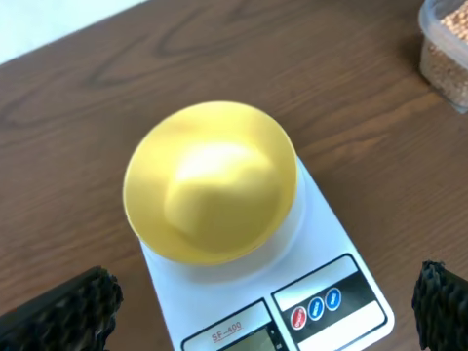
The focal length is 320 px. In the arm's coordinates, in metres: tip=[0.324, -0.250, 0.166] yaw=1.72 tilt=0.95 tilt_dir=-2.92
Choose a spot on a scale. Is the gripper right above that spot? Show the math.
Scale: pixel (292, 297)
Going straight down, the gripper lands at: (284, 320)
Gap right in the picture ≈ 0.005 m
Gap up in the picture ≈ 0.015 m
Picture right, in the arm's axes = (cos(yaw), sin(yaw)) = (cos(1.72), sin(1.72)) = (-0.149, 0.989)
Picture up, in the arm's axes = (-sin(yaw), cos(yaw)) = (-0.989, -0.149)
Move = gap right * picture right + gap up * picture up = 0.005 * (-0.149, 0.989) + 0.015 * (-0.989, -0.149) = (-0.016, 0.003) m
Target = tip + move = (0.324, -0.250) + (-0.016, 0.003) = (0.308, -0.247) m
Distance to move = sqrt((-0.016)^2 + 0.003^2) = 0.016 m
Lined up (within 0.02 m)? 0.016 < 0.02, so yes
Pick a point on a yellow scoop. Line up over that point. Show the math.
Yellow scoop: pixel (211, 183)
Going straight down, the gripper lands at: (284, 320)
Gap right in the picture ≈ -0.057 m
Gap up in the picture ≈ 0.098 m
Picture right, in the arm's axes = (cos(yaw), sin(yaw)) = (cos(1.72), sin(1.72)) = (-0.149, 0.989)
Picture up, in the arm's axes = (-sin(yaw), cos(yaw)) = (-0.989, -0.149)
Move = gap right * picture right + gap up * picture up = -0.057 * (-0.149, 0.989) + 0.098 * (-0.989, -0.149) = (-0.088, -0.071) m
Target = tip + move = (0.324, -0.250) + (-0.088, -0.071) = (0.236, -0.321) m
Distance to move = sqrt((-0.088)^2 + (-0.071)^2) = 0.113 m
Lined up before the move (within 0.02 m)? 0.113 >= 0.02, so no
